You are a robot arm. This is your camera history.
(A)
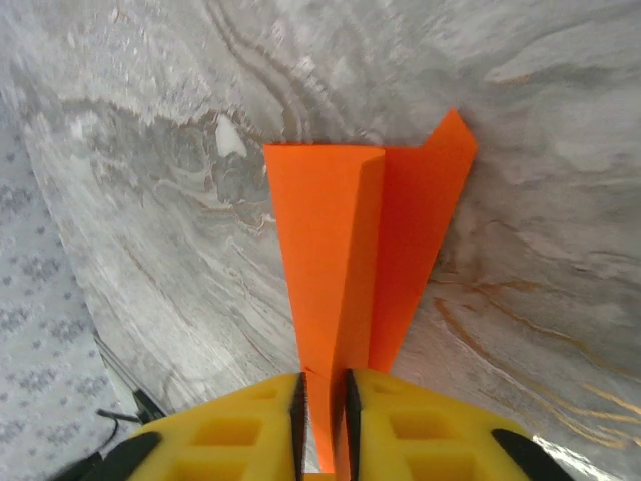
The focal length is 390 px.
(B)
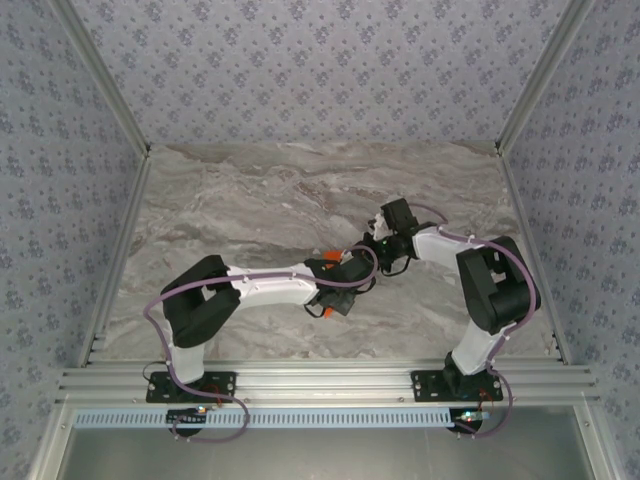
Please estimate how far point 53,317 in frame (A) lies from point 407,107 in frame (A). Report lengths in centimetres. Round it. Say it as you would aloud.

seventy-three centimetres

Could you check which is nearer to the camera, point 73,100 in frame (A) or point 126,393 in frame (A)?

point 73,100 in frame (A)

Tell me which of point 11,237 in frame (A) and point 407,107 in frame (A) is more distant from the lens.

point 11,237 in frame (A)

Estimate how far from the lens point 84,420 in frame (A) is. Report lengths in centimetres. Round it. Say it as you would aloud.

seventy centimetres

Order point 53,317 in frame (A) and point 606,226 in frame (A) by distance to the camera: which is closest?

point 606,226 in frame (A)

